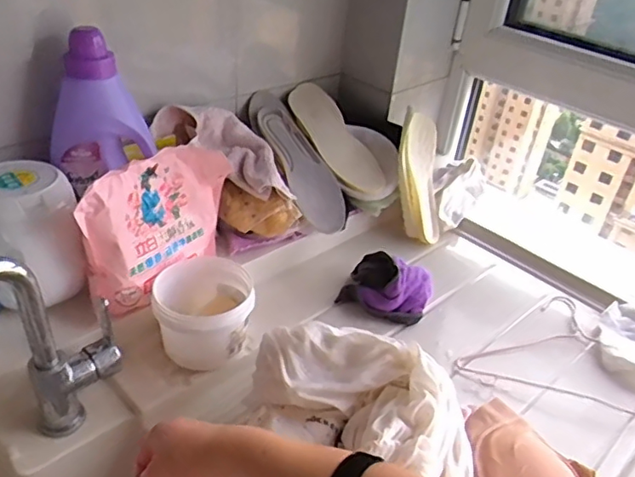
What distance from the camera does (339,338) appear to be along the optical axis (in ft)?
2.031

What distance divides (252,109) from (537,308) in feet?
1.900

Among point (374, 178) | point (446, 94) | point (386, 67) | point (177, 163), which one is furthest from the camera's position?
point (446, 94)

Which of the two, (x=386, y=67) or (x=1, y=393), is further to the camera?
(x=386, y=67)

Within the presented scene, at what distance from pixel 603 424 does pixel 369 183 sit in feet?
1.673

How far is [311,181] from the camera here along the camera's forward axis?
3.105ft

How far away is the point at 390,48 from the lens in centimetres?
107.0

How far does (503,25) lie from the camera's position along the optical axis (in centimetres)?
107.9

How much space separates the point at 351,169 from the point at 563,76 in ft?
1.305

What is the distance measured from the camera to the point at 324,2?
44.80 inches

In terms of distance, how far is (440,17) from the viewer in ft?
3.731

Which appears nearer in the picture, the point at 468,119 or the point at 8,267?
the point at 8,267

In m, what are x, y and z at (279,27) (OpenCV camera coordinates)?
(-0.081, -0.452, 1.218)

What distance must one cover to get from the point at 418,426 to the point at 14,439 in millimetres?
448

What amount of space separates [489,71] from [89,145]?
77.2 centimetres

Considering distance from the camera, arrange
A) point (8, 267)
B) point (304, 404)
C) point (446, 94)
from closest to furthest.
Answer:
point (8, 267) → point (304, 404) → point (446, 94)

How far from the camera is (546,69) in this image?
100.2 centimetres

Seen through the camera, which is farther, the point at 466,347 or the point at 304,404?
the point at 466,347

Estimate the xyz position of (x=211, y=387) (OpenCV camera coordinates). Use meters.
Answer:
(-0.136, 0.191, 0.727)

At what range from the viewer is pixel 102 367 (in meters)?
0.652

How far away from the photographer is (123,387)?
27.61 inches

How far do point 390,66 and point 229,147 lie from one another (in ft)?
1.236

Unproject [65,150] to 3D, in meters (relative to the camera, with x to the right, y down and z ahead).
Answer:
(-0.330, -0.115, 0.744)
